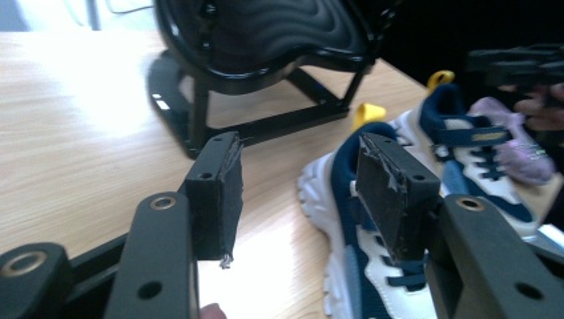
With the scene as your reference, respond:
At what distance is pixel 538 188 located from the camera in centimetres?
45.5

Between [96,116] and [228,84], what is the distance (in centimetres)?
17.2

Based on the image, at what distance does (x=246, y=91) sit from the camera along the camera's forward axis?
10.45 inches

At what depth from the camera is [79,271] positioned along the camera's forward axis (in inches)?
2.49

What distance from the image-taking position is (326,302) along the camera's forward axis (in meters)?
0.231

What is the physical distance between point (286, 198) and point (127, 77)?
0.881 feet

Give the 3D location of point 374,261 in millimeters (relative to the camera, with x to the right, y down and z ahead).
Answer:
(66, 72, 205)

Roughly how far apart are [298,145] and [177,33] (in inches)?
7.54

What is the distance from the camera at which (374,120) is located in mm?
264

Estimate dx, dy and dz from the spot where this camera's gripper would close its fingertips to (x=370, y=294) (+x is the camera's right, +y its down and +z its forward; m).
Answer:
(0.051, 0.091, 0.086)

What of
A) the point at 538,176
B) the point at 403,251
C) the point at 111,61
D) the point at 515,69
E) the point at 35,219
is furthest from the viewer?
the point at 538,176

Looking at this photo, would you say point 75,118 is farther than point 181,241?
Yes

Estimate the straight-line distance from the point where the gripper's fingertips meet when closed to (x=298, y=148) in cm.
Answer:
25.8

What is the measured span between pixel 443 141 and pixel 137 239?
1.194 ft

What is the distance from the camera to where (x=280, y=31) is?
0.318 metres

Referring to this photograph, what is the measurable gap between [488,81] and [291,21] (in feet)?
0.740

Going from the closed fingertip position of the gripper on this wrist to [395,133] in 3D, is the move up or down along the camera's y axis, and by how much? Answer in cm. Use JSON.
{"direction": "up", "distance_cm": 2.5}

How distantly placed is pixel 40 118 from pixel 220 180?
31.7 cm

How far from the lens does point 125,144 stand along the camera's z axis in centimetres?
29.9

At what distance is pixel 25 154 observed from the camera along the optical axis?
0.259m

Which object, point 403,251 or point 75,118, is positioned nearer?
point 403,251

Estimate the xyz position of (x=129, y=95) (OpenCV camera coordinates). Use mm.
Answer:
(-189, -80, 356)

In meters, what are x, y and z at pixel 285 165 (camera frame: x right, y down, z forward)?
(0.004, 0.007, 0.339)

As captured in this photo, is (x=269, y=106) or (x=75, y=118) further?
(x=269, y=106)

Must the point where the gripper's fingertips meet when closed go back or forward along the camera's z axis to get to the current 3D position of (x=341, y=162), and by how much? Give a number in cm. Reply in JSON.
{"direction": "forward", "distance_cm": 13.8}

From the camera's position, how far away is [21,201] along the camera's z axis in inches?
9.02

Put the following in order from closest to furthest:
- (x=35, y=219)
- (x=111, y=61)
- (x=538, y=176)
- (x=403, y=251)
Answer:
(x=403, y=251) < (x=35, y=219) < (x=111, y=61) < (x=538, y=176)
